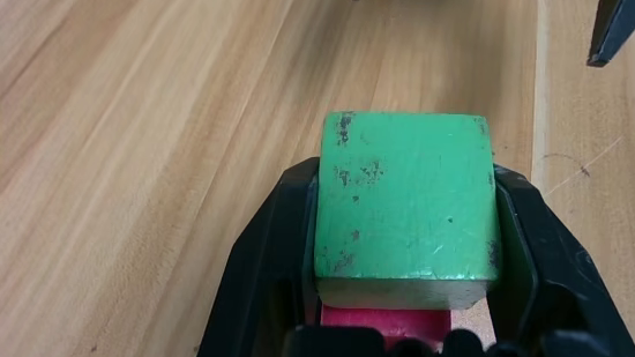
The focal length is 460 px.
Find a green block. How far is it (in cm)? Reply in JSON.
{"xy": [409, 232], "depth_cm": 9.5}
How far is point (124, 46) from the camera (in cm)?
23.0
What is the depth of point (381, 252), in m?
0.093
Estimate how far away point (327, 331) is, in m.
0.063
